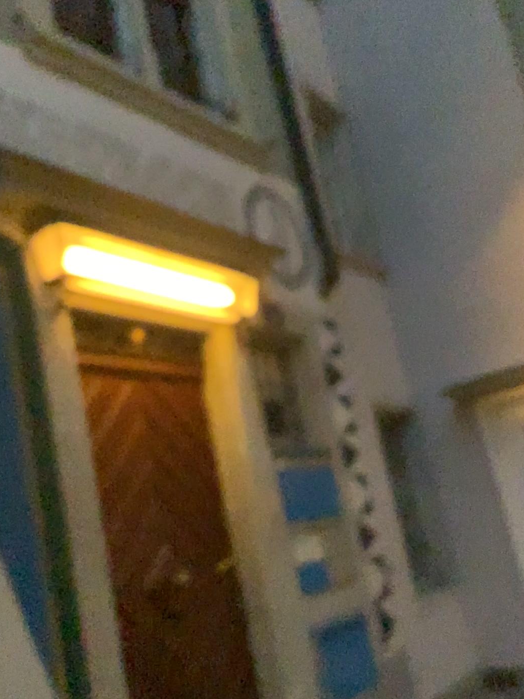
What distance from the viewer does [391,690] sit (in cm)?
486

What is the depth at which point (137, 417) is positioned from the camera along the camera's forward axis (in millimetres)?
4120

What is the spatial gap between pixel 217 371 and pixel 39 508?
1.61 metres

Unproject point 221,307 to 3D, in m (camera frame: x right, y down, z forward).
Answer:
(-0.23, -0.24, 4.64)

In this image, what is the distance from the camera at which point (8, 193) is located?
342 centimetres

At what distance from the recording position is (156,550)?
394 cm

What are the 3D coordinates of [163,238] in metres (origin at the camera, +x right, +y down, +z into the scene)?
(-0.50, -0.56, 4.23)

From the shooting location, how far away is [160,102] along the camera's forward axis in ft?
15.9

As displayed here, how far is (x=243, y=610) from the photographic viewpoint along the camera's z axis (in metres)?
4.22

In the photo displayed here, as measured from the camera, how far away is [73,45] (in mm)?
4313

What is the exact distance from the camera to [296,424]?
4958mm

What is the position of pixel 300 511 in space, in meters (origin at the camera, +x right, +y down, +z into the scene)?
(0.23, 0.95, 4.75)

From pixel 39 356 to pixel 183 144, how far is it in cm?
197

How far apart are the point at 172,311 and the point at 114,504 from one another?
105 centimetres

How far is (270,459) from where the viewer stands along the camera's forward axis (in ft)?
15.1
